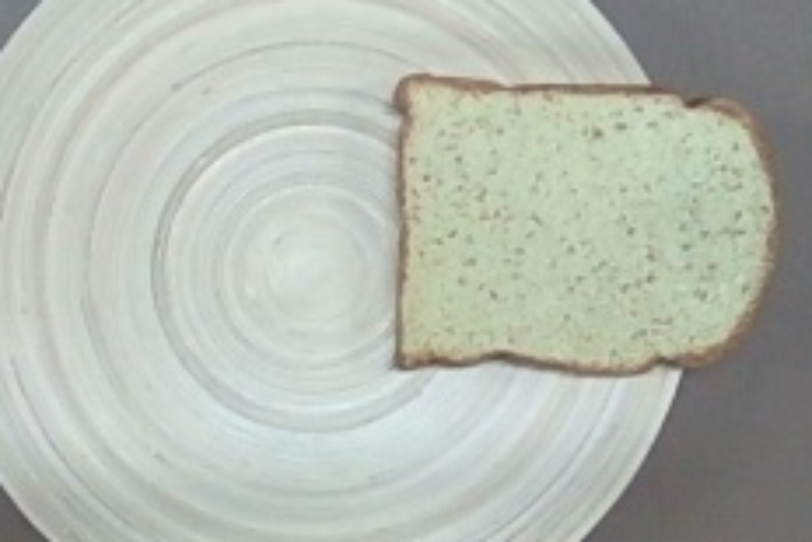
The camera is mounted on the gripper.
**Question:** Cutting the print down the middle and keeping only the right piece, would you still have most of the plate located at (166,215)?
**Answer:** No

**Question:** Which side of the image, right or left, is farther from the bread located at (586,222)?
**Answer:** Left

